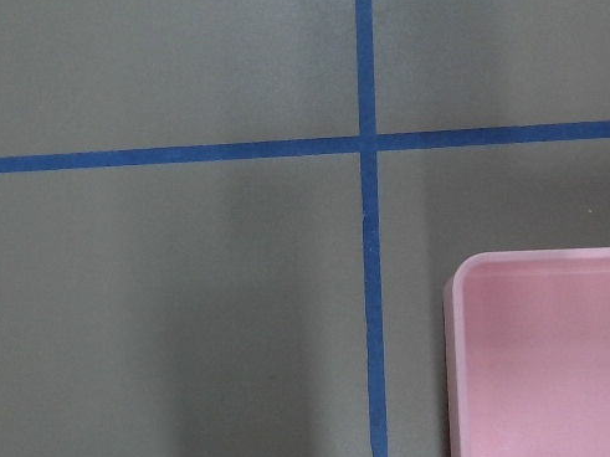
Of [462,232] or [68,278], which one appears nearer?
[462,232]

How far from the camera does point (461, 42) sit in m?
0.346

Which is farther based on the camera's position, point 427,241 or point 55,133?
point 55,133

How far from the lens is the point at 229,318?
35.0cm

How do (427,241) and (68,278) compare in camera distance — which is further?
(68,278)

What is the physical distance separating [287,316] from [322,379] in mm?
43

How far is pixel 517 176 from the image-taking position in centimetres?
33.7

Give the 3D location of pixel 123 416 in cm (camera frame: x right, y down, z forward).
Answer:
(-11.2, 11.7, 35.3)

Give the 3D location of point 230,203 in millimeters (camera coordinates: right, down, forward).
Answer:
(-46, -16, 355)

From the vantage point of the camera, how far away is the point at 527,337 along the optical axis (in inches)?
12.88

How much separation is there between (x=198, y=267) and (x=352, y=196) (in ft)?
0.341

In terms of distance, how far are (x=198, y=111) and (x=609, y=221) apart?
0.254 m

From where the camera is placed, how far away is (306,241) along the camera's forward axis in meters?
0.348

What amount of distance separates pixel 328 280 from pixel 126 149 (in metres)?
0.151

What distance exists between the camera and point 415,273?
340 mm

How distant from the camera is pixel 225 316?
35.1cm

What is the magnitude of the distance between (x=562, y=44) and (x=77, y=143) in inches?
11.87

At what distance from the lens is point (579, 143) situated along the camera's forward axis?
0.335 metres

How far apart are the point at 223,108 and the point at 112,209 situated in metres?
0.094

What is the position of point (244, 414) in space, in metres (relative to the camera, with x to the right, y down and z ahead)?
(-0.037, 0.113, 0.345)

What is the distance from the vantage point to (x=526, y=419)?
324 mm
